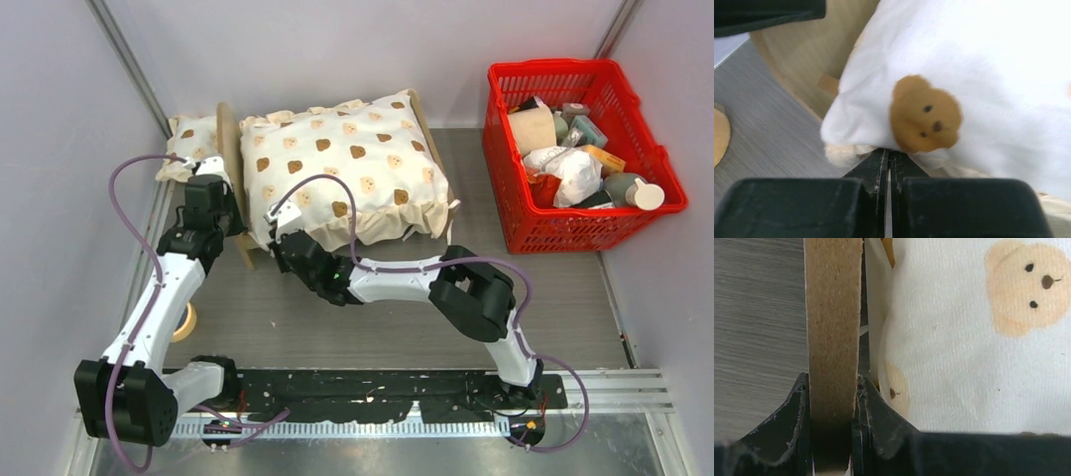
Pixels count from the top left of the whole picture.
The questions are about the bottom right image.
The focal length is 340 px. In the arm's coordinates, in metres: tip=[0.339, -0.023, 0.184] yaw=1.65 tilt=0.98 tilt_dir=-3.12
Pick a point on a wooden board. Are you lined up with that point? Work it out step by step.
Wooden board: at (832, 290)
Spot straight below the gripper: (824, 376)
Offset right in the picture: about -0.006 m (measured parallel to the ground, though from here the point appears right of the landing spot)
Offset up in the picture: about 0.024 m
Picture right, in the arm's axes = (cos(yaw), sin(yaw)) = (cos(1.65), sin(1.65)) = (-0.079, 0.997)
Picture up, in the arm's axes = (-sin(yaw), cos(yaw)) = (-0.997, -0.079)
Move = offset right * picture right + offset up * picture up = -0.006 * (-0.079, 0.997) + 0.024 * (-0.997, -0.079) = (-0.023, -0.008) m
Goal = tip + move = (0.339, -0.023) + (-0.023, -0.008) = (0.316, -0.031) m
Distance to move = sqrt((-0.023)^2 + (-0.008)^2) = 0.024 m
Lined up (within 0.02 m)? 0.024 >= 0.02, so no
